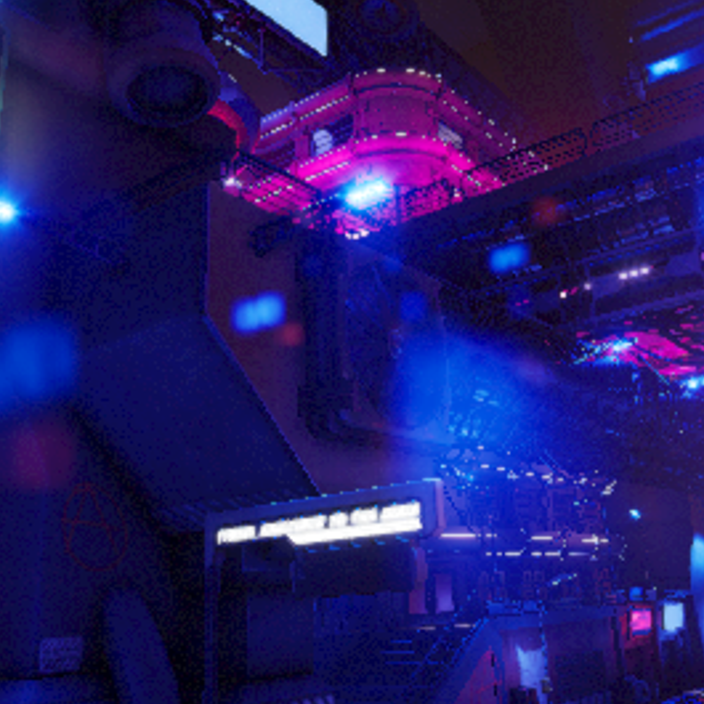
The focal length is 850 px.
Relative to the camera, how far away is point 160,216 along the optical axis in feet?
56.9

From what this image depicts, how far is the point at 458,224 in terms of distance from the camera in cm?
3107

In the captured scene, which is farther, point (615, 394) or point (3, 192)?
point (615, 394)

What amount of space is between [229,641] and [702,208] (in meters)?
19.6

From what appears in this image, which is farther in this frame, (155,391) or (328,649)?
(328,649)

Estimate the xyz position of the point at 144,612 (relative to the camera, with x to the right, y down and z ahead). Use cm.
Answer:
(-438, 548, 1911)

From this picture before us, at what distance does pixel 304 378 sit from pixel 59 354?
536cm

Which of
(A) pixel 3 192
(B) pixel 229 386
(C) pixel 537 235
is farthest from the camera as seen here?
(C) pixel 537 235

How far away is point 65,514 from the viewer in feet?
60.9

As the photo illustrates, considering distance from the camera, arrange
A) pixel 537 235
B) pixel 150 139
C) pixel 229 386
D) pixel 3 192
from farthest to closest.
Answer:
1. pixel 537 235
2. pixel 150 139
3. pixel 3 192
4. pixel 229 386

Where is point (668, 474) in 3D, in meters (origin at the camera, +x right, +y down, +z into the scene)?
(15.91, 5.93, 42.29)

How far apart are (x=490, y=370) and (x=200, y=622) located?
37.8ft

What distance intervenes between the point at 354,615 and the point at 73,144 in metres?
32.7

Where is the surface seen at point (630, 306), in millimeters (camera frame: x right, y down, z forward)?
(9614, -1648, 28546)

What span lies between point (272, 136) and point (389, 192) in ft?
42.8

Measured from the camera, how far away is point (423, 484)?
13913mm

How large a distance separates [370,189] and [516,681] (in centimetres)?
2687

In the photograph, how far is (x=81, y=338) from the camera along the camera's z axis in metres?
18.2

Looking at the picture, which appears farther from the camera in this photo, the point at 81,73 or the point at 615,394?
the point at 615,394

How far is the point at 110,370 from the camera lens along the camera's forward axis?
17970mm

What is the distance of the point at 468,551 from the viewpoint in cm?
4520

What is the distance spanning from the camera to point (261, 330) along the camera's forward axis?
1687cm

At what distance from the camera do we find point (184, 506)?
1952cm
